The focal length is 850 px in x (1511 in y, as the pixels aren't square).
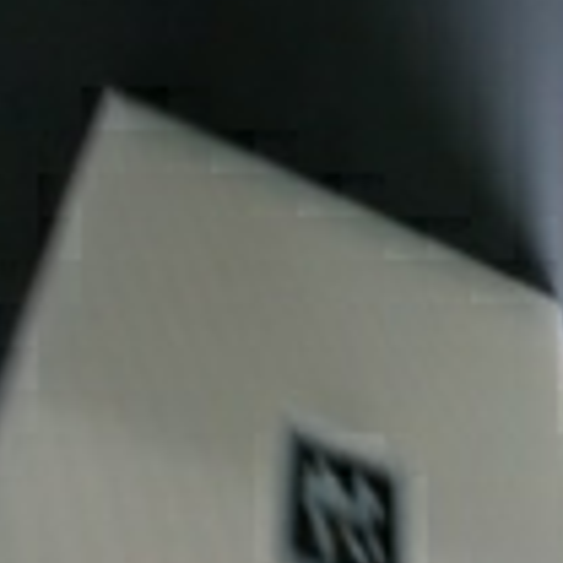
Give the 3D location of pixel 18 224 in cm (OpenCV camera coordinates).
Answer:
(-6.7, -0.8, 23.2)

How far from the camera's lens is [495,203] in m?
0.220

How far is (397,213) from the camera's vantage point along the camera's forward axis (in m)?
0.223

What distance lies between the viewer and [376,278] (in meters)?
0.206

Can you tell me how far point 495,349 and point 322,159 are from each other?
0.172ft

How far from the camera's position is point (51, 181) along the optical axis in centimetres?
22.9

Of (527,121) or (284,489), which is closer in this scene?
(284,489)

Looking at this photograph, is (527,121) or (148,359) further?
(527,121)

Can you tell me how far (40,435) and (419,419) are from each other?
0.248ft

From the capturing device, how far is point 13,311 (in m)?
0.239

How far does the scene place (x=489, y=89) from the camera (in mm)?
212

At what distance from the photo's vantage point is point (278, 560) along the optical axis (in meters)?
0.149

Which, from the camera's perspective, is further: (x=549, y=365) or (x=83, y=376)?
(x=549, y=365)

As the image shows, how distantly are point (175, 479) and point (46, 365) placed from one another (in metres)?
0.027

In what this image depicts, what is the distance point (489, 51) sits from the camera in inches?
8.25

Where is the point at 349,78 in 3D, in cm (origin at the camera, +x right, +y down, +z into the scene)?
(1.7, -2.9, 21.5)

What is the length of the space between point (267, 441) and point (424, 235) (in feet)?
0.248

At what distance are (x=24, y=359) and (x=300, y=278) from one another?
0.205ft

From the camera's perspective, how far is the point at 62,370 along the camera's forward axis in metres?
0.161

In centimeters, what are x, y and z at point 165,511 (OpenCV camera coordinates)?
(-2.0, 2.2, 14.9)
